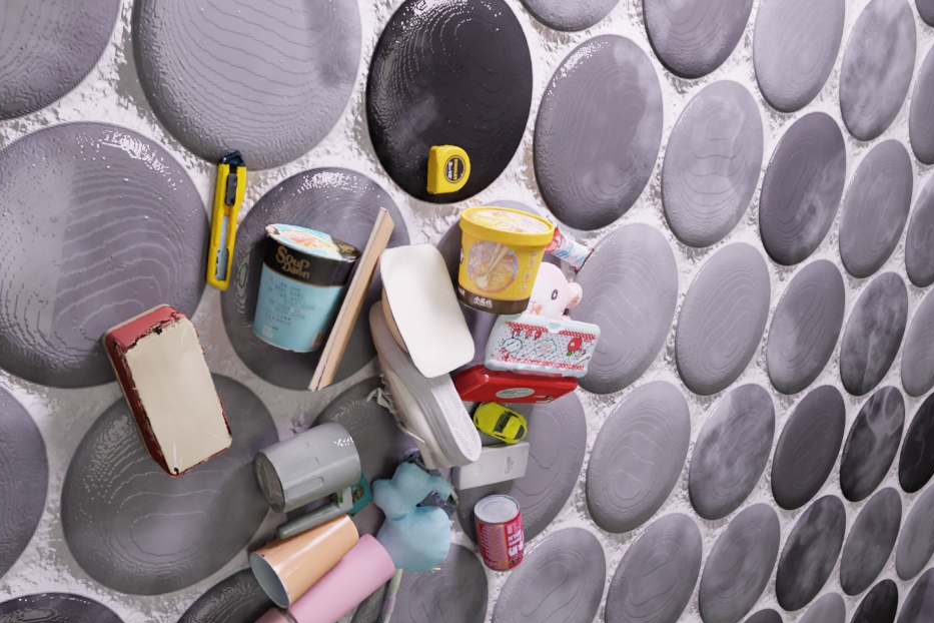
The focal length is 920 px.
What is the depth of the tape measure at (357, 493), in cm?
118.3
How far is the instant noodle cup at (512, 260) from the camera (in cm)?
118.0
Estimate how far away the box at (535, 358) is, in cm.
125.5
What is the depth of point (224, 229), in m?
0.985
